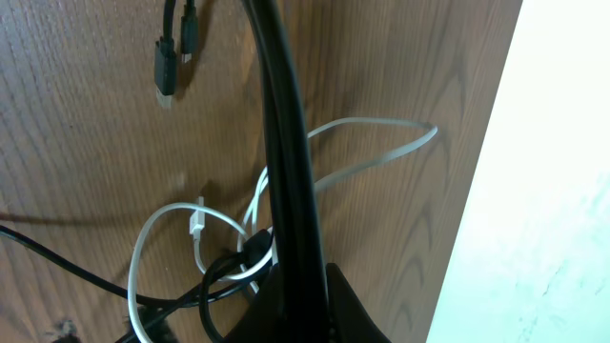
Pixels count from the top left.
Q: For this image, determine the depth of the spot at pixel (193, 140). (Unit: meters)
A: It's roughly 0.231 m from the lens.
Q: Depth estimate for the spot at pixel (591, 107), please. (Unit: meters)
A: It's about 0.332 m away.
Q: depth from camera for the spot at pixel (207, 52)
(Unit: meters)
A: Estimated at 0.211 m.
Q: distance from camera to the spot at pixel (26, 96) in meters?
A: Approximately 0.173 m.
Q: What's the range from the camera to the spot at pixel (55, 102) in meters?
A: Maybe 0.180 m.
